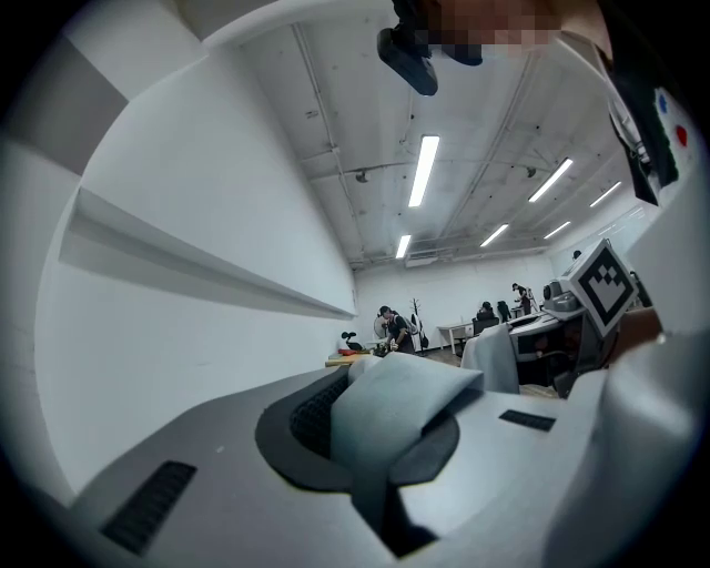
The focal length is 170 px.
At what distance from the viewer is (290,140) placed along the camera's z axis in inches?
56.32

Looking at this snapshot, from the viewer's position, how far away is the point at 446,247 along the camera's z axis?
15.130 feet

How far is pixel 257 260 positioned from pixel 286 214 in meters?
0.626

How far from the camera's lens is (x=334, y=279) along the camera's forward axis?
2.769m

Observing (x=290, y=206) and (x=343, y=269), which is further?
(x=343, y=269)

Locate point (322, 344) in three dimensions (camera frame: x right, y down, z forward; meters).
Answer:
(-0.377, 0.815, 2.128)

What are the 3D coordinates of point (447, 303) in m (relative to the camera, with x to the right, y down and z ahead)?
(3.142, 0.645, 4.924)

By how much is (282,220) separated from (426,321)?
5.002 metres

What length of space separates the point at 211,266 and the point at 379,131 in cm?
224.1

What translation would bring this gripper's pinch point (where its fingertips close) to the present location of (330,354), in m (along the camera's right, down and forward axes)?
(-0.314, 1.008, 2.252)

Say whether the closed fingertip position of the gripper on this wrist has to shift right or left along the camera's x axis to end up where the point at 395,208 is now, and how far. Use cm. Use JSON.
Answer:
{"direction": "right", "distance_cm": 91.5}

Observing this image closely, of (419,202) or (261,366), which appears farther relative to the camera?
(419,202)

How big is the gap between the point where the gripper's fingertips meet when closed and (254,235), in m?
0.991

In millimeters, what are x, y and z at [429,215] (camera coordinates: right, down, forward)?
(1859, -1594, 3529)

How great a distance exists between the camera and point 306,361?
1590 mm

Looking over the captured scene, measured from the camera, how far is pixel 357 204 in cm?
295.3

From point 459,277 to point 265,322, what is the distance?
19.332ft

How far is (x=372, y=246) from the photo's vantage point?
4.612 meters

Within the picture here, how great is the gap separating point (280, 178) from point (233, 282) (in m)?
0.982

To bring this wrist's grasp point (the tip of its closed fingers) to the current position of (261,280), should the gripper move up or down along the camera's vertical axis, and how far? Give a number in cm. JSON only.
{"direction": "up", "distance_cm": 7.4}

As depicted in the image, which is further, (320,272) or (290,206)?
(320,272)

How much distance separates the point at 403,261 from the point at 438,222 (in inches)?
78.22

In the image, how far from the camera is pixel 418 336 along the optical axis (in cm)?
469.4

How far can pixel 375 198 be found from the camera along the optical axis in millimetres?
2841

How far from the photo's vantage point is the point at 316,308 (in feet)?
7.049

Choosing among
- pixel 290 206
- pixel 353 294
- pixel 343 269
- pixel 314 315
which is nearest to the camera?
pixel 290 206

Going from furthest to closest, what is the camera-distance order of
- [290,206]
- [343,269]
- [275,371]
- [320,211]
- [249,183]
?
[343,269]
[320,211]
[290,206]
[275,371]
[249,183]
